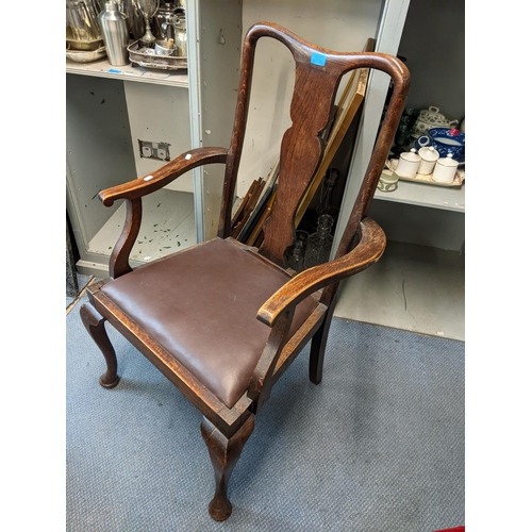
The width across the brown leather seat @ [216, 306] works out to 0.5 meters.
